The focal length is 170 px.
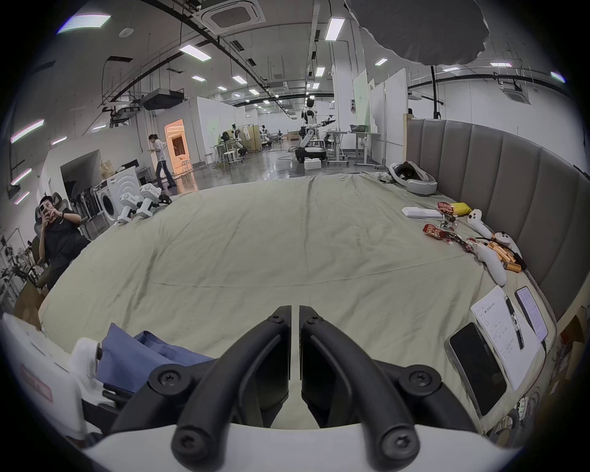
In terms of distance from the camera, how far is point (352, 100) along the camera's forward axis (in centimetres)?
425.3

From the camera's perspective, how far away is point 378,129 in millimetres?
2927

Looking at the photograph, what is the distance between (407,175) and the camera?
0.753m

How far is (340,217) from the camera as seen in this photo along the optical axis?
0.506m

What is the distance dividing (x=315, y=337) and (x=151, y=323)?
1.141ft

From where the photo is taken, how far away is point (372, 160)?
3654 millimetres

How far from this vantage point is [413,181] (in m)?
0.604

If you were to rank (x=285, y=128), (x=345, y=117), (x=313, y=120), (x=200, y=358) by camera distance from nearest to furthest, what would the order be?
(x=200, y=358)
(x=313, y=120)
(x=345, y=117)
(x=285, y=128)

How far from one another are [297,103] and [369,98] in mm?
4024

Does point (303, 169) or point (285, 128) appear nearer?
point (303, 169)

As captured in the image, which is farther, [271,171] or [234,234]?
[271,171]

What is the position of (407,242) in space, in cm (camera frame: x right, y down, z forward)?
(27.8, 1.5, 37.7)

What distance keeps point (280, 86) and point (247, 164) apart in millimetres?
4167

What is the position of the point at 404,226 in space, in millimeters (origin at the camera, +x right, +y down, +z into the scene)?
(311, -29, 436)

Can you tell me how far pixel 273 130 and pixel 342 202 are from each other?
6709 mm

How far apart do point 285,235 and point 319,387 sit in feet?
1.298

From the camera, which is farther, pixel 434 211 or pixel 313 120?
pixel 313 120

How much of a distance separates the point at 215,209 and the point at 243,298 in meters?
0.498

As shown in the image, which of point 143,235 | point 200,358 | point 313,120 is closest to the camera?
point 200,358

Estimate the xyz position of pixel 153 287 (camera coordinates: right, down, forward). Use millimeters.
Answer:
(-331, 120, 309)

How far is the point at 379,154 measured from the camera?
125.80 inches

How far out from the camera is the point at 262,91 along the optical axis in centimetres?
551.2

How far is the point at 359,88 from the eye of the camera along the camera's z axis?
2871 mm
